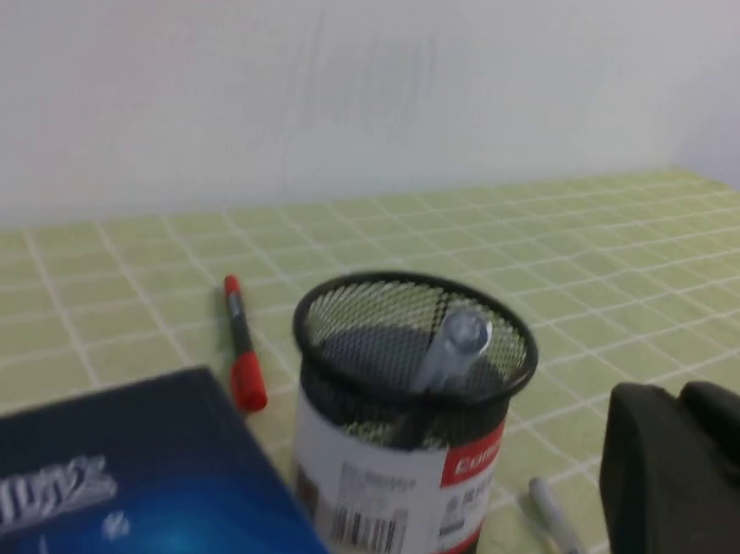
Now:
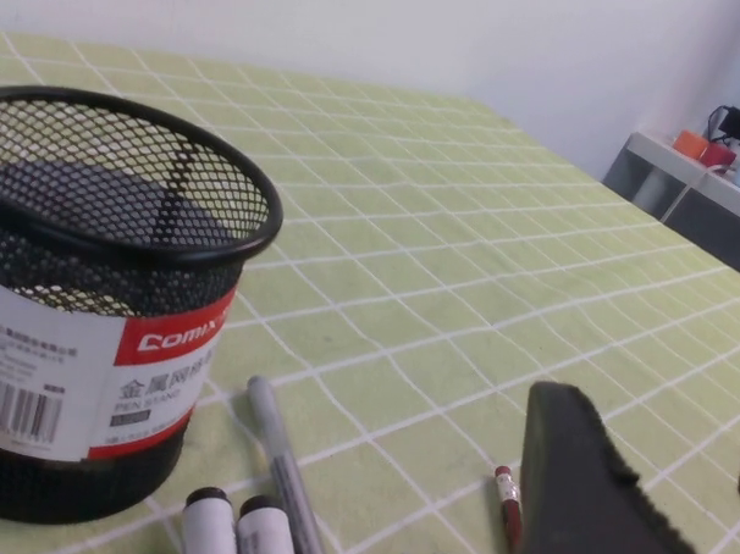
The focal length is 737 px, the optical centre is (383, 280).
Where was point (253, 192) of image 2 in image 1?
[512, 333]
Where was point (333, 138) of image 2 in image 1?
[550, 239]
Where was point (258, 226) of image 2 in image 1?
[519, 362]
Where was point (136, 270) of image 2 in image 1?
[451, 415]
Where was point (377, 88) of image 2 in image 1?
[580, 179]
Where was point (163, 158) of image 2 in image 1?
[440, 315]
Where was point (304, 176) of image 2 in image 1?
[531, 282]
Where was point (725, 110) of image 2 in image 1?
out of view
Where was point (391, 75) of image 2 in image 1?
[591, 163]
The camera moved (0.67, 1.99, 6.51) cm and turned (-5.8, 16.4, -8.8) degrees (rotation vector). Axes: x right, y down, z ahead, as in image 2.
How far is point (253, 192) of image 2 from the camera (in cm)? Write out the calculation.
Same point in image 1: (512, 333)
Lens distortion: small
Without the rotation = (512, 333) rotated by (5.8, -16.4, 8.8) degrees = (296, 261)
Shift in y = 261 - 192 = 69 px
Pixels from centre = 261 - 280 = -19 px
Depth = (focal length * move down - pixels from centre * move ahead) / shift = (737 * 1.99 - (-19) * 6.51) / 69 = (1466.63 - (-123.69)) / 69 = 1590.32 / 69 = 23.0 cm
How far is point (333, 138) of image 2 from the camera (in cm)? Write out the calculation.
Same point in image 1: (550, 239)
Lens distortion: small
Without the rotation = (550, 239) rotated by (5.8, -16.4, 8.8) degrees = (347, 175)
Shift in y = 175 - 138 = 37 px
Pixels from centre = 175 - 280 = -105 px
Depth = (focal length * move down - pixels from centre * move ahead) / shift = (737 * 1.99 - (-105) * 6.51) / 37 = (1466.63 - (-683.55)) / 37 = 2150.18 / 37 = 58.1 cm
